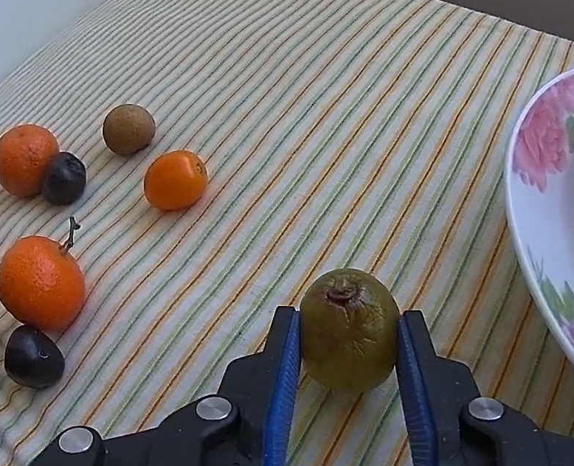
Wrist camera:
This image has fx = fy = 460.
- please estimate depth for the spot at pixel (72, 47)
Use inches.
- Roughly 12.3 in.
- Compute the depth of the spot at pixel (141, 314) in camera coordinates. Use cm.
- Maybe 16.2 cm.
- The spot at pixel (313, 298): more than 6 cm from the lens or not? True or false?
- true
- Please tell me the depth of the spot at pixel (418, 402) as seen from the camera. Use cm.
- 8.0 cm.
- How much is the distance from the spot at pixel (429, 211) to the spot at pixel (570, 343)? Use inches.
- Straight line: 3.2 in.
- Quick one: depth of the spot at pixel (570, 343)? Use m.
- Close to 0.095 m.
